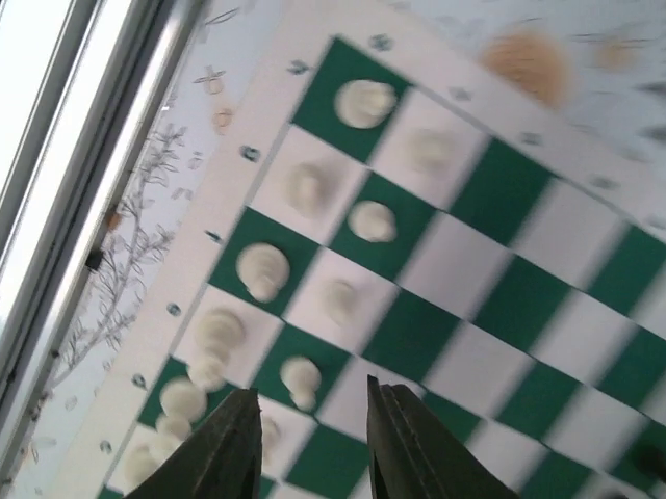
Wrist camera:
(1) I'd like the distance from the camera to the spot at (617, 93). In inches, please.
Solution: 7.4
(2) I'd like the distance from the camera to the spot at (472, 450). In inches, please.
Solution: 8.6
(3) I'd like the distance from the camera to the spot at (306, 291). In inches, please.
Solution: 7.5
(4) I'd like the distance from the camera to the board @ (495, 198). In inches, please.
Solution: 7.5
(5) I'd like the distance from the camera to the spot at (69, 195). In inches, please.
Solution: 6.7
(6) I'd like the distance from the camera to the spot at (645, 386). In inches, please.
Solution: 8.8
